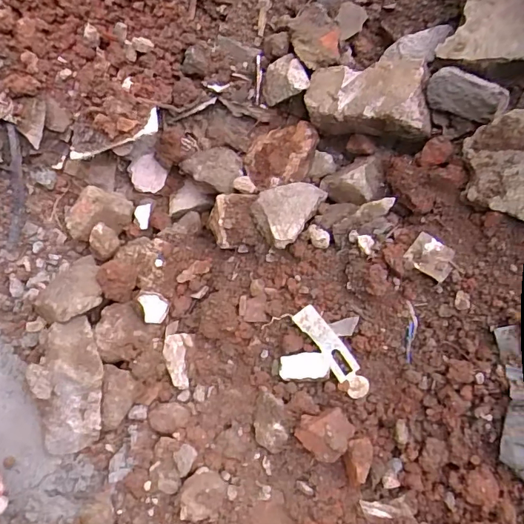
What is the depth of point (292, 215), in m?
0.80
